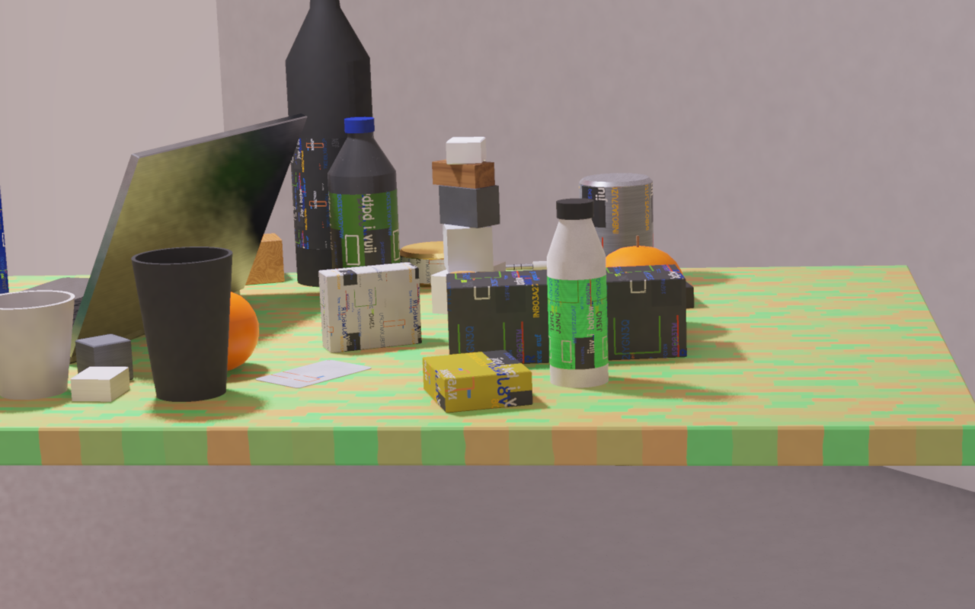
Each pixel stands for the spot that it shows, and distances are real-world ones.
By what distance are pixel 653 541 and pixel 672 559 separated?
115mm

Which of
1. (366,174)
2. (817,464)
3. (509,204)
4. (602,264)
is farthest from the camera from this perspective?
(509,204)

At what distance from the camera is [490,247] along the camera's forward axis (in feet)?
6.118

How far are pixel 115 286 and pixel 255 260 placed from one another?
0.341 meters

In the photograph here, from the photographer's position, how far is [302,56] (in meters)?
1.978

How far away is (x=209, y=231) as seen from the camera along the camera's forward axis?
184.0 cm

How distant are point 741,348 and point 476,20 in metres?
3.864

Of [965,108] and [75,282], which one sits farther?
[965,108]

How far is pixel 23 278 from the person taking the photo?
6.977 ft

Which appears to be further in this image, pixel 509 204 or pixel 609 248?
pixel 509 204

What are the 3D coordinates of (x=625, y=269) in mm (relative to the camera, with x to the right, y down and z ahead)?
(120, -31, 1686)

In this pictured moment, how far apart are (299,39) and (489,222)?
302 millimetres

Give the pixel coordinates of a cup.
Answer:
(186,319)

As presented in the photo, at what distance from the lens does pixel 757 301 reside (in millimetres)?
1871

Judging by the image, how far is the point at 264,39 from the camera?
6449mm

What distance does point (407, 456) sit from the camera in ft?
4.784

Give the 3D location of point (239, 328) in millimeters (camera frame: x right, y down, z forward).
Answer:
(-208, 20, 1626)

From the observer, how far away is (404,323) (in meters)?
1.727
